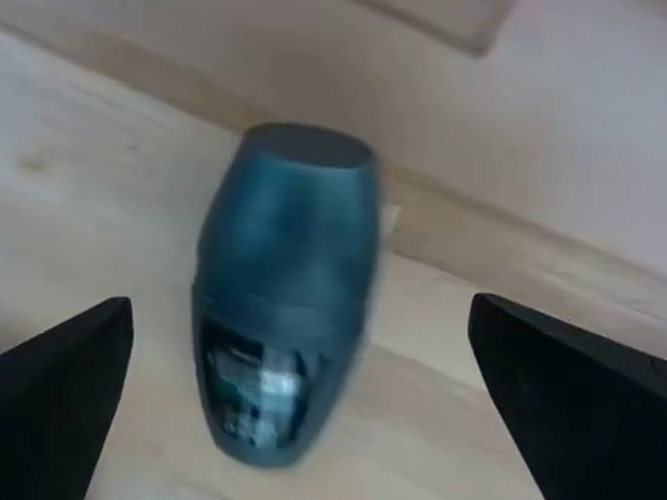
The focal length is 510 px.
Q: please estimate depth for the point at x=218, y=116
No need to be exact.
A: Approximately 0.14m.
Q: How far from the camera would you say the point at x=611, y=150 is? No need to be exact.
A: Approximately 0.14m.
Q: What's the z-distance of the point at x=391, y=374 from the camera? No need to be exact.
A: Approximately 0.17m.
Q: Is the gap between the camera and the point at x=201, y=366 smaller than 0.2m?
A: Yes.
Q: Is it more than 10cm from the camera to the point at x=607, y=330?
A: Yes.
